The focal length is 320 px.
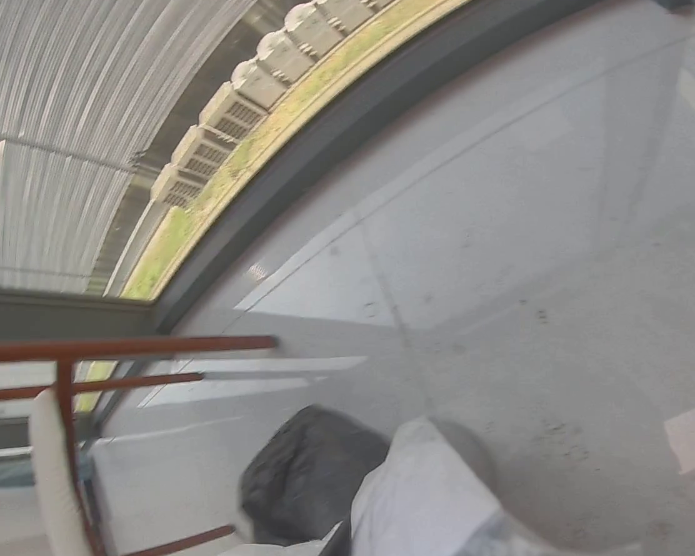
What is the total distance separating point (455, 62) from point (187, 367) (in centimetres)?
99.7

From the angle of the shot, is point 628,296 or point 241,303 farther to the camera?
point 241,303

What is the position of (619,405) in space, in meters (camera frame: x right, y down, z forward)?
(0.320, 0.139, 0.280)

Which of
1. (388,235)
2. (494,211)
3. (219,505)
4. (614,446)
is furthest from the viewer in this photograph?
(219,505)

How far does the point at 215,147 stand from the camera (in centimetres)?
62.3

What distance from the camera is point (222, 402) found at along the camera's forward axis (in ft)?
2.538

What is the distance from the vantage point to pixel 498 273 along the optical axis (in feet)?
1.348

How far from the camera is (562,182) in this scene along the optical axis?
0.377 m

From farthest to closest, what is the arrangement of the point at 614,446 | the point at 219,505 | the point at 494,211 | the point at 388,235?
the point at 219,505
the point at 388,235
the point at 494,211
the point at 614,446

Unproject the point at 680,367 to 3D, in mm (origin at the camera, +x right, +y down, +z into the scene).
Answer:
(380, 85, 243)

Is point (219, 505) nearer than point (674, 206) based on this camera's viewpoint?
No

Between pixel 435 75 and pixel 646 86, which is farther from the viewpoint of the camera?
pixel 435 75

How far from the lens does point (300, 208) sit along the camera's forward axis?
68.5cm

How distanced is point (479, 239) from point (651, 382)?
294 millimetres

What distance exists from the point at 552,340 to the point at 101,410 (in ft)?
7.015

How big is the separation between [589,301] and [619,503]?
0.262 meters

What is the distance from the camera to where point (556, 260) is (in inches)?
14.37

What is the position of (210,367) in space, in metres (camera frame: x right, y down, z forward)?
(-0.371, 0.226, 0.826)

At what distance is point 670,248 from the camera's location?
10.91 inches

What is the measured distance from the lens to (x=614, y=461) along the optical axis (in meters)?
0.266

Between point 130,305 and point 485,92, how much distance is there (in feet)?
3.560

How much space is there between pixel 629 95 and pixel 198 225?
2.912 feet

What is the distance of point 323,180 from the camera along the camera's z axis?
25.84 inches
